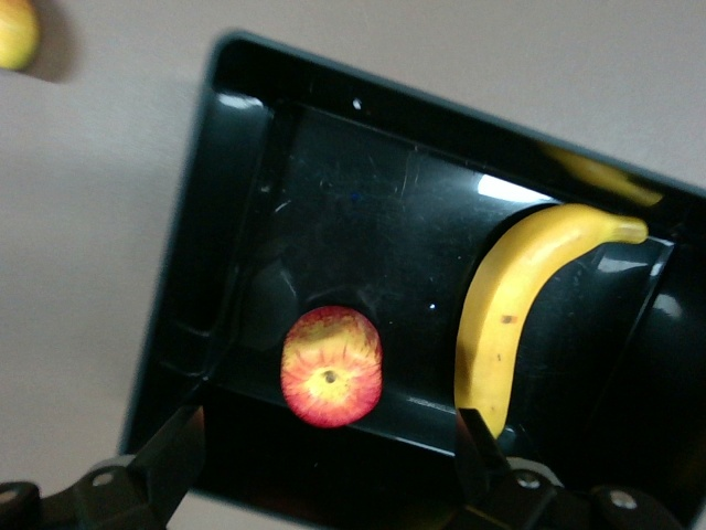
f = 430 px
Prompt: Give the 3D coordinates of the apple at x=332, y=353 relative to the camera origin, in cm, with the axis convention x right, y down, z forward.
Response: (-1.4, 5.1, 25.9)

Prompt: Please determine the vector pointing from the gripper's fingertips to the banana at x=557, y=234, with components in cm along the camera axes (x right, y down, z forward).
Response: (13.7, -8.4, 10.4)

